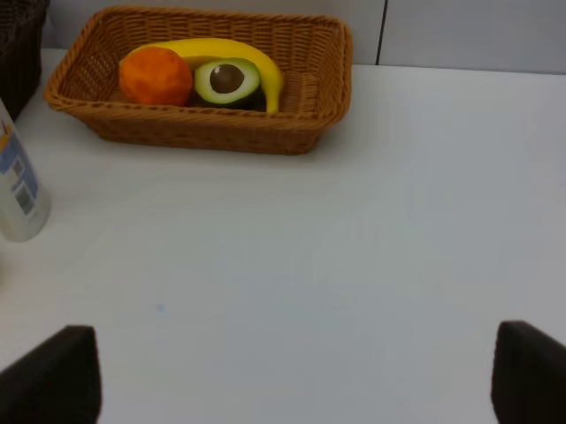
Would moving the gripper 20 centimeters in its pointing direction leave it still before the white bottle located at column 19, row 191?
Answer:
yep
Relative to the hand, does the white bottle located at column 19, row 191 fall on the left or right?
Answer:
left
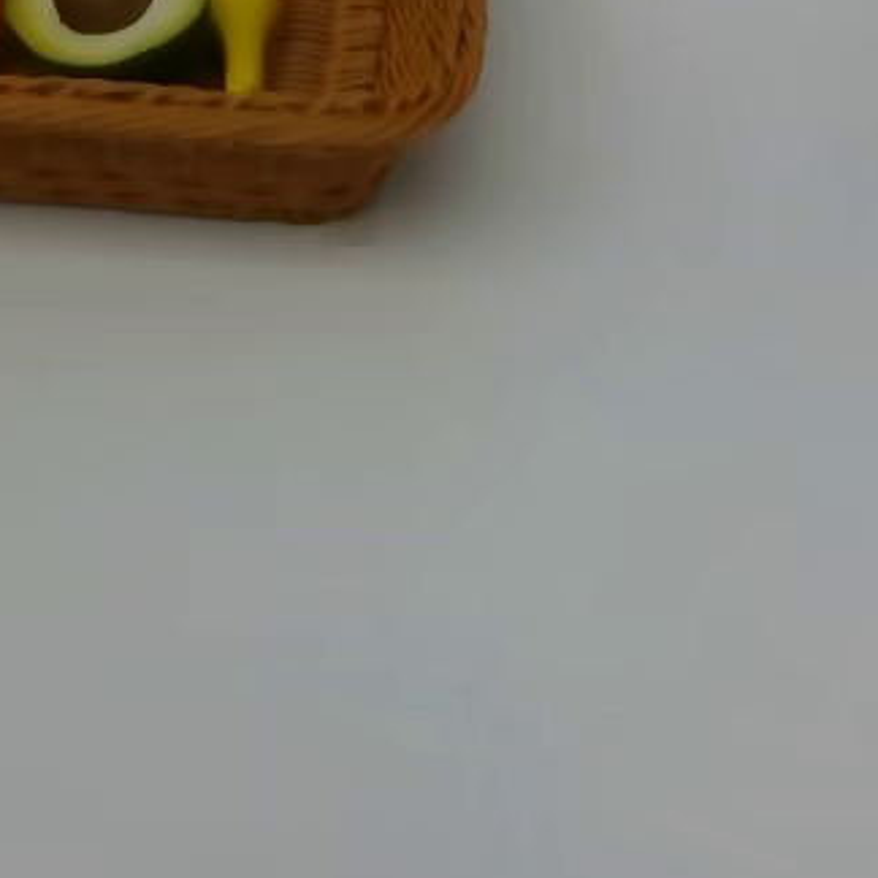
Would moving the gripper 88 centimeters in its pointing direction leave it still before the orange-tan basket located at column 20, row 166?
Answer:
nope
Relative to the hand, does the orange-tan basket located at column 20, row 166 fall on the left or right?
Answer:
left
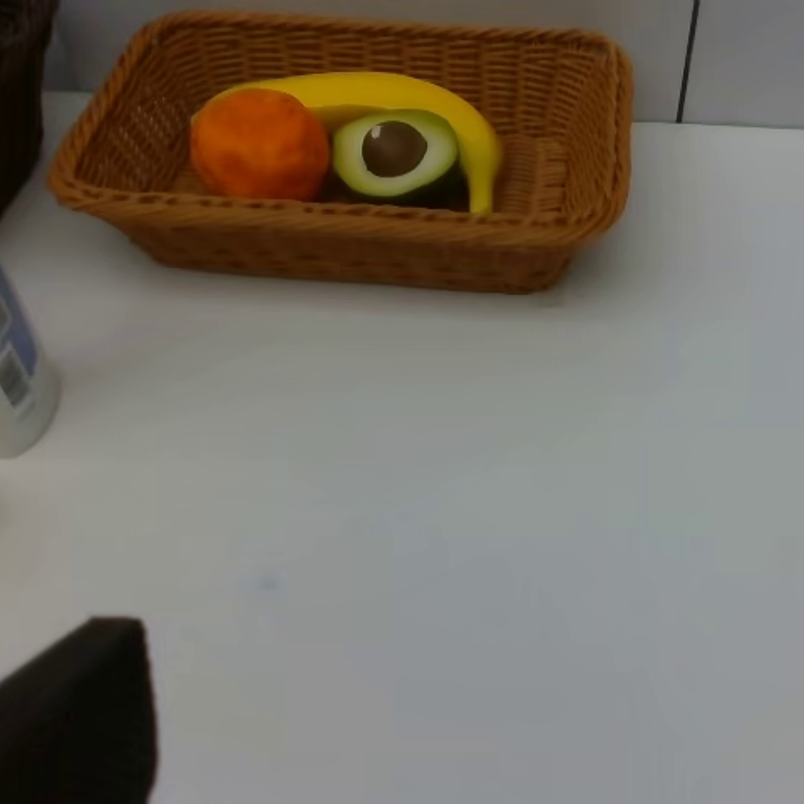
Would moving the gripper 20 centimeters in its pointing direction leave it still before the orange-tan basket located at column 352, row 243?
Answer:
yep
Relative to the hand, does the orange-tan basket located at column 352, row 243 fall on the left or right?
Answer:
left
